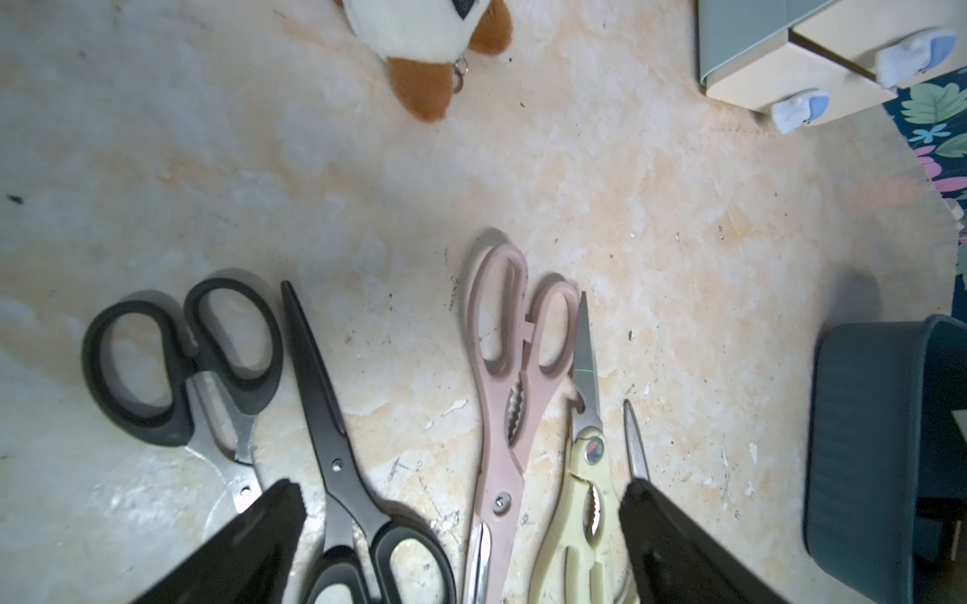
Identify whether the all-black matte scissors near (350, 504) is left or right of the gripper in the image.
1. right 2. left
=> 2. left
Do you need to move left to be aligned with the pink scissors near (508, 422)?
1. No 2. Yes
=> 1. No
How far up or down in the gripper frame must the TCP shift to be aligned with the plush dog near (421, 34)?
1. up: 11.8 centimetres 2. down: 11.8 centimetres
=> 1. up: 11.8 centimetres
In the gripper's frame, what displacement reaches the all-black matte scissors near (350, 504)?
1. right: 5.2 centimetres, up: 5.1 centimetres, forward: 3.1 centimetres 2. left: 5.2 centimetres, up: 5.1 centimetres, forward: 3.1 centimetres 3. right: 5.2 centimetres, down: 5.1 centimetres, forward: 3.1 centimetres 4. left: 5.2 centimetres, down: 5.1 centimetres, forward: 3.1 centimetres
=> 4. left: 5.2 centimetres, down: 5.1 centimetres, forward: 3.1 centimetres
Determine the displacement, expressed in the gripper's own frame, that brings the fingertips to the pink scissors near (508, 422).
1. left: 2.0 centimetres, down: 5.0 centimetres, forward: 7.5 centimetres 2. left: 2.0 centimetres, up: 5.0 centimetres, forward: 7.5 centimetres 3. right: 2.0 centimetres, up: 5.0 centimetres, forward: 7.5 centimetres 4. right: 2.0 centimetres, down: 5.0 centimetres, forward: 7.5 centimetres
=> 4. right: 2.0 centimetres, down: 5.0 centimetres, forward: 7.5 centimetres
